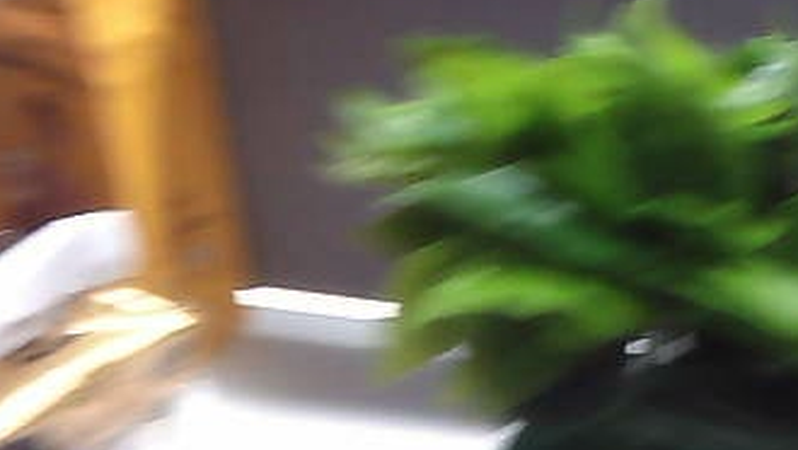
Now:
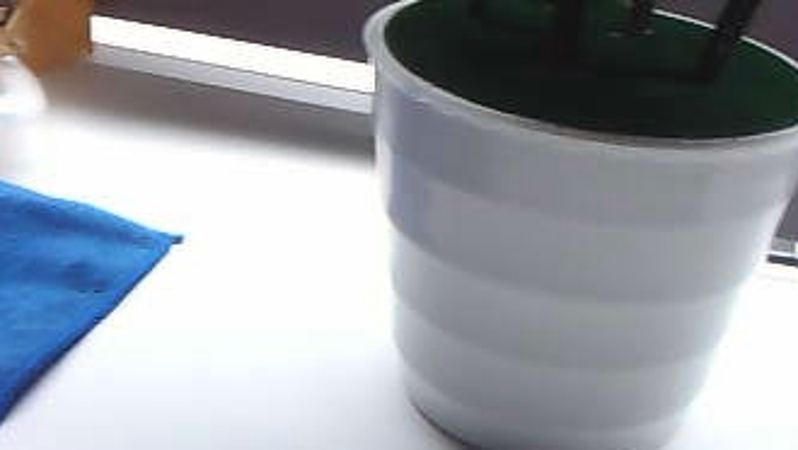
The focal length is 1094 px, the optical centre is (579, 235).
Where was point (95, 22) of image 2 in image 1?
[249, 293]
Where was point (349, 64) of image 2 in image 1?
hidden
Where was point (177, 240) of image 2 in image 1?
out of view
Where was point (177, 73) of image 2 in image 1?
[322, 333]
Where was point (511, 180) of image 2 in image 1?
out of view
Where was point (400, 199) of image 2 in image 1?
out of view
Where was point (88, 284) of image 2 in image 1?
out of view
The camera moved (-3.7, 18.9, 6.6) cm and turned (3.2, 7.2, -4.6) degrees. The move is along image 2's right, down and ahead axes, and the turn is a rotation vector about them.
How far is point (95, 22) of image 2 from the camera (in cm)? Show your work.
In image 1: (249, 293)
Lens distortion: small
With the camera's turn undone = (249, 293) rotated by (-3.2, -7.2, 4.6) degrees = (84, 325)
Disparity in y = 325 − 22 = 303 px
Pixels from centre = 325 − 235 = 90 px
Depth = (focal length × move down − pixels from centre × move ahead) ÷ disparity = (1094 × 18.9 − 90 × 6.6) ÷ 303 = (20676.6 − 594) ÷ 303 = 20082.6 ÷ 303 = 66.3 cm
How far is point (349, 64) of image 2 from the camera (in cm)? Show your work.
In image 1: hidden, so can't triangulate
Depth ≈ 67.6 cm
